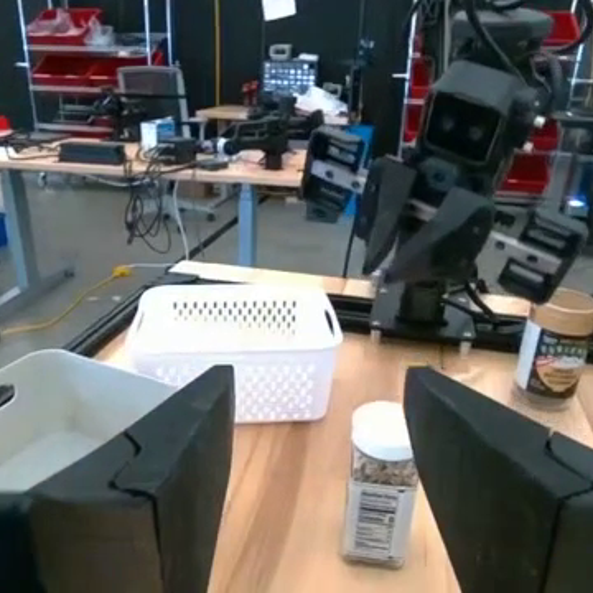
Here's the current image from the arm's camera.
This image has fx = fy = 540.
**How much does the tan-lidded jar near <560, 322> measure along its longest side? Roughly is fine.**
~12cm.

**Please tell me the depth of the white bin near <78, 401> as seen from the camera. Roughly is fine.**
~47cm.

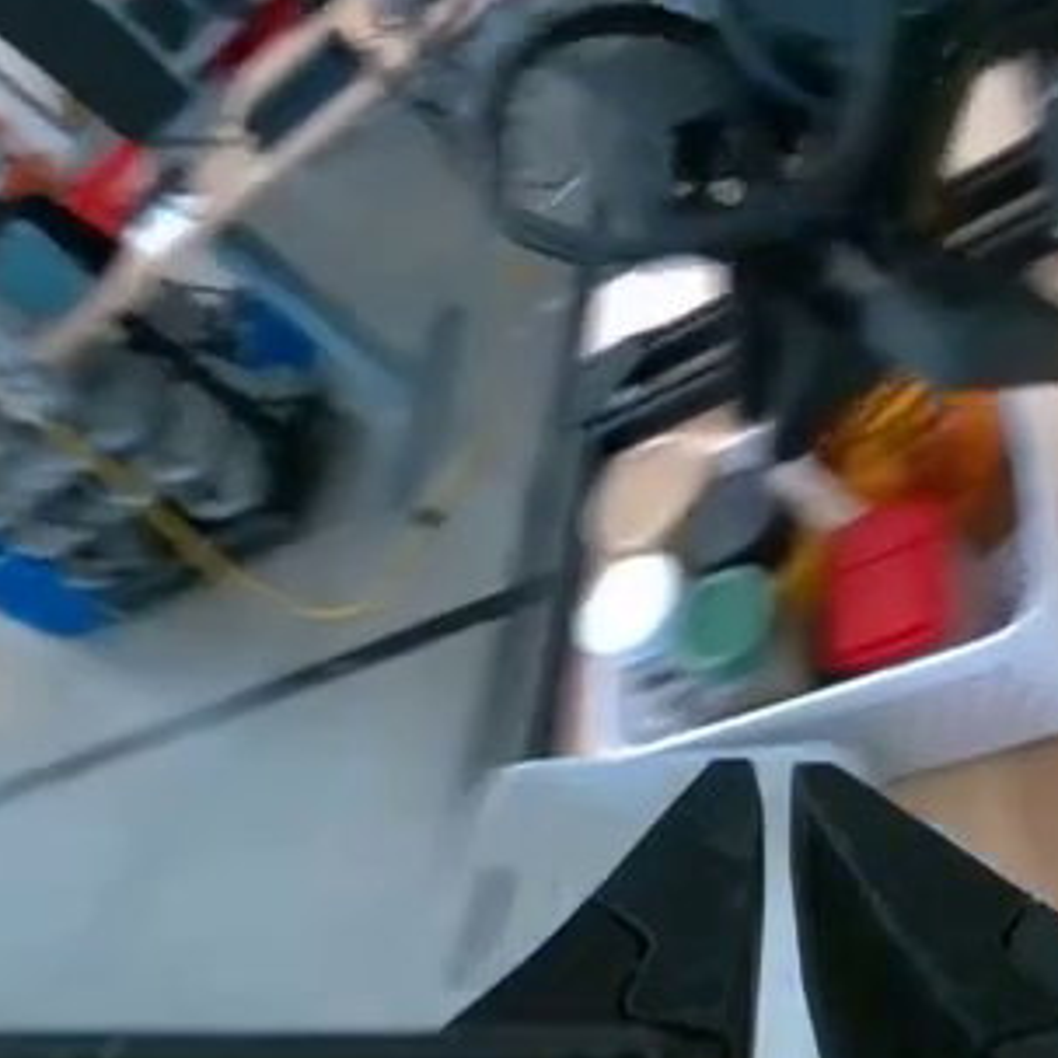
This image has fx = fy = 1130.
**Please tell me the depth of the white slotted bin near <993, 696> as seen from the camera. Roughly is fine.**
~40cm.

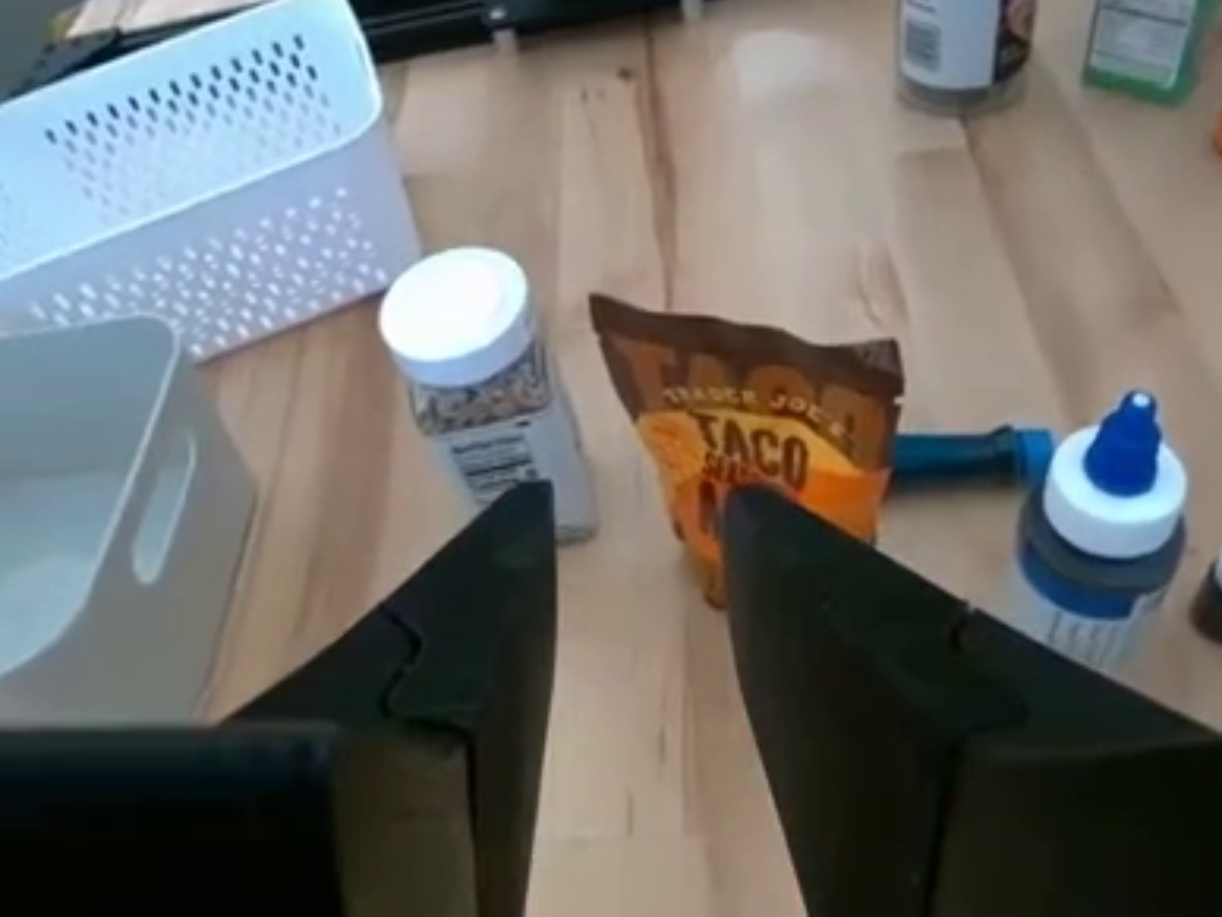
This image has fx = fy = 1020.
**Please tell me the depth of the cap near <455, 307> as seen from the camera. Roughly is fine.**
~30cm.

